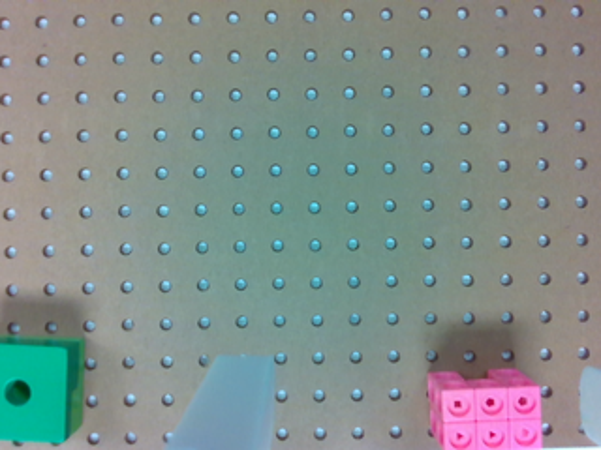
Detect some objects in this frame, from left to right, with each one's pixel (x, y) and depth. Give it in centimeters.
1. green cube: [42, 379]; 36.1 cm
2. pink plastic block: [434, 377]; 37.5 cm
3. pink plastic block: [453, 400]; 34.9 cm
4. pink plastic block: [491, 396]; 34.9 cm

